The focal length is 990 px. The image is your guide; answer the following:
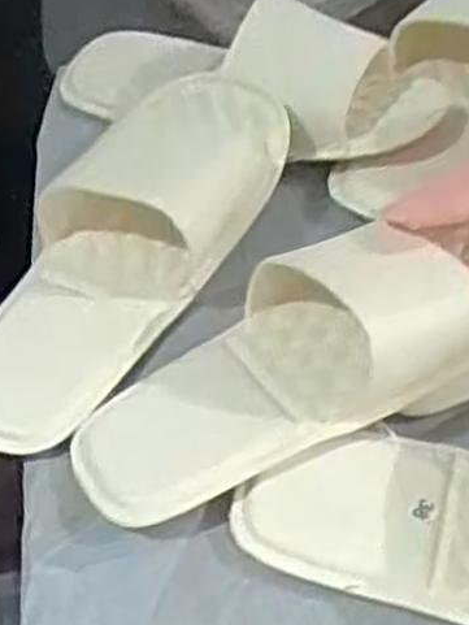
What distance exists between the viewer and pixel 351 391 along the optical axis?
43.7 centimetres

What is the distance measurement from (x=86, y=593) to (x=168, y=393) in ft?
0.33

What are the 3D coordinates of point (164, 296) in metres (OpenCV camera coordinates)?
(-0.035, -0.008, 0.505)

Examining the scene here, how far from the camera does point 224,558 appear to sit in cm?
42.2

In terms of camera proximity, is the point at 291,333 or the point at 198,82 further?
the point at 198,82

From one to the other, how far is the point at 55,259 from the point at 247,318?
0.11 metres

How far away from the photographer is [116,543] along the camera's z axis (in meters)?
0.43

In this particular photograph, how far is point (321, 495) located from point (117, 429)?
0.337 ft

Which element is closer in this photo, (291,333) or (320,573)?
(320,573)

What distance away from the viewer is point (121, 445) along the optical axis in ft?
1.49

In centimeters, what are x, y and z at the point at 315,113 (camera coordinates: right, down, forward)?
(5.1, -12.5, 62.9)

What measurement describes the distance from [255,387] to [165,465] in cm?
5.6

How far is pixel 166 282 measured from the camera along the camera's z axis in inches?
20.07

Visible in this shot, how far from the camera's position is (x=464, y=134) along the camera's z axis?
55.9 cm

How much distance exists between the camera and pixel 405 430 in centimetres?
45.9

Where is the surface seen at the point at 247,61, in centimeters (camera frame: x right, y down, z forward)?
(0.8, -14.4, 57.9)

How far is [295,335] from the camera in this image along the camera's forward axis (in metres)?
0.48

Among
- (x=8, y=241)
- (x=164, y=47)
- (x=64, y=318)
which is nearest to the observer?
(x=64, y=318)

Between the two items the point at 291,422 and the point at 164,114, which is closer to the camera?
the point at 291,422

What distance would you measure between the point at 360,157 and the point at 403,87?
0.254 ft

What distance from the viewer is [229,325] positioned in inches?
19.81

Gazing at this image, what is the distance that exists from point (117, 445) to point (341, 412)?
0.10m

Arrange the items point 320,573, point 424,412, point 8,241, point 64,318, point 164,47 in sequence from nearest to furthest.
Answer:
point 320,573 < point 424,412 < point 64,318 < point 164,47 < point 8,241
